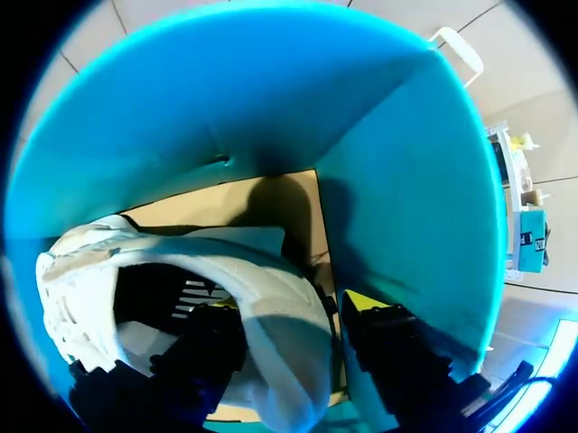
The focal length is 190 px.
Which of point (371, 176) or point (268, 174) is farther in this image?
point (268, 174)

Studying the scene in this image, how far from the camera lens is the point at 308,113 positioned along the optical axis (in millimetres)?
67

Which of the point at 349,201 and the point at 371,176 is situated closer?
the point at 371,176

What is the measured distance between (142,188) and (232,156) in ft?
0.230

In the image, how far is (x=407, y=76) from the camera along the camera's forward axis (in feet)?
0.137

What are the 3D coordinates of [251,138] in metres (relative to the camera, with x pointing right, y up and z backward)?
(-0.023, 0.039, -0.080)

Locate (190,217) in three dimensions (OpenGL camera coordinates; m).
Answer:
(-0.091, 0.003, -0.136)

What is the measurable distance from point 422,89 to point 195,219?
0.534 feet

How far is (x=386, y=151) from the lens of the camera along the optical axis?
6.7 centimetres

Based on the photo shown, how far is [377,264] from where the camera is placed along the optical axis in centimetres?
9.3

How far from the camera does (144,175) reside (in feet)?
0.251

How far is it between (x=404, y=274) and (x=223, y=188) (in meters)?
0.138

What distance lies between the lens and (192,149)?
72 mm

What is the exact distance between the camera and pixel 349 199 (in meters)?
0.109

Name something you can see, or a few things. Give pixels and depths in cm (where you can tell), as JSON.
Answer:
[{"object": "shoe", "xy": [90, 271]}, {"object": "surrounding shoebox", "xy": [407, 180], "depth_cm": 6.1}]

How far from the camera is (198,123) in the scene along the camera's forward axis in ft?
0.181

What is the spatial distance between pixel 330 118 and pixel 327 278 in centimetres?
12.8

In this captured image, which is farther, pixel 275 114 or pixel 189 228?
pixel 189 228
